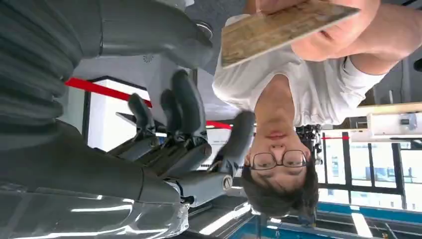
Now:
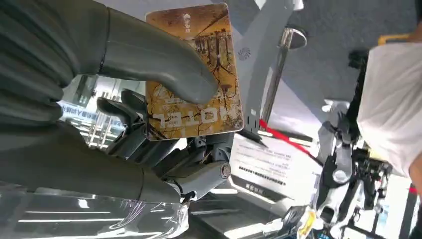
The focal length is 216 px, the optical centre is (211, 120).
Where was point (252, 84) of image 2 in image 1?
[163, 83]
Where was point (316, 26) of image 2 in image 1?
[214, 17]
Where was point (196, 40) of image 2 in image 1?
out of view
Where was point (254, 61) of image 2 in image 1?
[159, 61]
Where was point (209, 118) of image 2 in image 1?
out of view
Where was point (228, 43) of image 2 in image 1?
out of view
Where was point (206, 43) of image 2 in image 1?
out of view
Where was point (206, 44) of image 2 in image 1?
out of view
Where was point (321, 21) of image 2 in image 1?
[216, 12]
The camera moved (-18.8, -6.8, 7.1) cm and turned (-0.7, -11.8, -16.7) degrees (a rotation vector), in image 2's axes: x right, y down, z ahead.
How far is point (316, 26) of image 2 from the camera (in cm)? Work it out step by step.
Match in image 1: (214, 17)
Lens distortion: small
With the camera's turn undone = (214, 17) rotated by (0.7, 11.8, 16.7) degrees = (290, 22)
Parallax in x = 290 - 316 = -26 px
Pixels from centre = 290 - 211 = 79 px
Depth = (focal length · move right - pixels from centre · move ahead) / parallax = (216 · (-18.8) - 79 · 7.1) / (-26) = (-4060.8 - 560.9) / (-26) = -4621.7 / (-26) = 177.8 cm
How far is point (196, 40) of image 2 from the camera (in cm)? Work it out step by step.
Match in image 1: out of view, so can't triangulate
Estimated depth ≈ 12.0 cm
